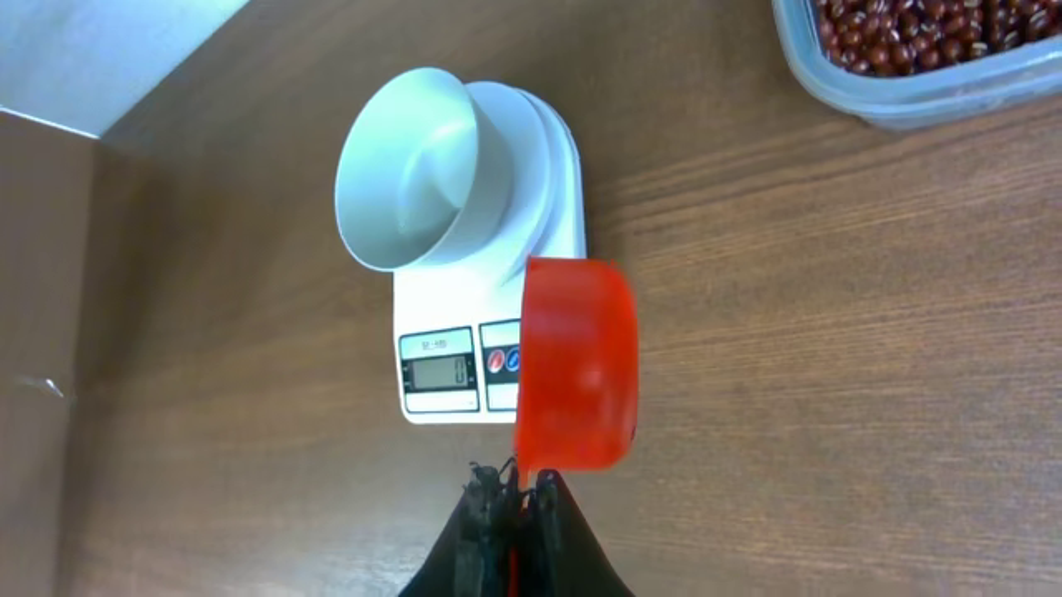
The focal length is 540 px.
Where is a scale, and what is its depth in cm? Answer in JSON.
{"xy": [458, 297], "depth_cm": 35.4}
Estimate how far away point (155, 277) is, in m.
0.70
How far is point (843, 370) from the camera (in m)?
0.25
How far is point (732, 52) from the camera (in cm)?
29.7
